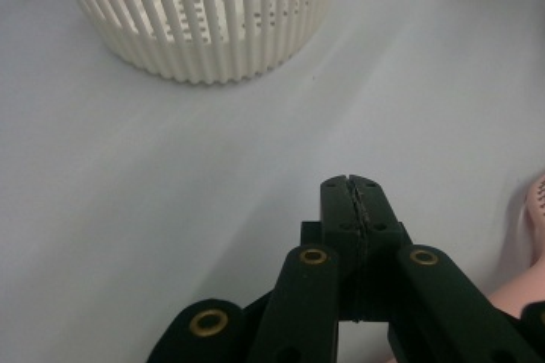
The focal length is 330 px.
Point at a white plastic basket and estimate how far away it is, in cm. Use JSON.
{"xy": [199, 41], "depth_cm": 14.7}
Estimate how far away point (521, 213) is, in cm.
17.1
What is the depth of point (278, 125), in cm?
17.5
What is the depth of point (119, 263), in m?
0.14
